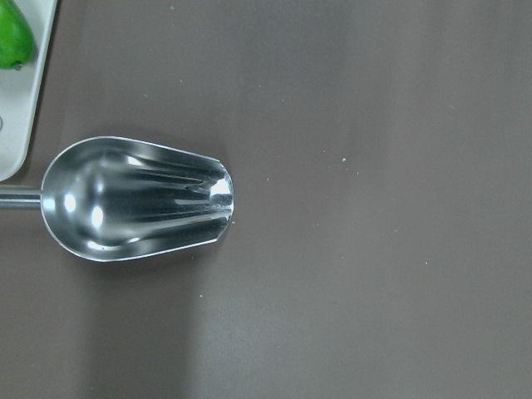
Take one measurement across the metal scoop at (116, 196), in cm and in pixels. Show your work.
True size ≈ 9.8 cm
Opposite edges: (116, 137), (116, 260)
Size in the image = 260 - 137 = 123 px
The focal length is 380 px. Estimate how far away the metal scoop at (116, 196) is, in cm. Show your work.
Depth = focal length × true size / size in the image = 380 × 9.8 / 123 = 30.3 cm
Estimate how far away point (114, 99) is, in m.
0.339
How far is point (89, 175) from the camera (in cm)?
31.1
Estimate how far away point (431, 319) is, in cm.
35.5
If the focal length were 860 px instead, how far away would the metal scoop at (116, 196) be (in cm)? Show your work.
Depth = focal length × true size / size in the image = 860 × 9.8 / 123 = 68.5 cm
